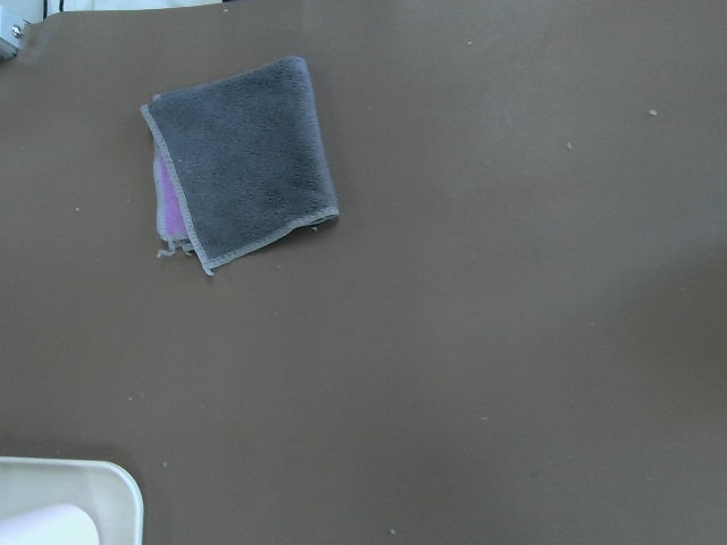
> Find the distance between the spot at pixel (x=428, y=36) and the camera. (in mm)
Estimated at 375 mm.
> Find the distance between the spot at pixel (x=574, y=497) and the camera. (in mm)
Estimated at 326 mm.
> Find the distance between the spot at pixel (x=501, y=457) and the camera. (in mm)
Estimated at 335 mm.
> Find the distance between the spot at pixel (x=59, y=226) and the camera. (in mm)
Estimated at 401 mm.
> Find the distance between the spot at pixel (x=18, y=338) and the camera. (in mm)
Estimated at 395 mm.
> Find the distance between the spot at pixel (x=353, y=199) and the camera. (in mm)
Estimated at 369 mm.
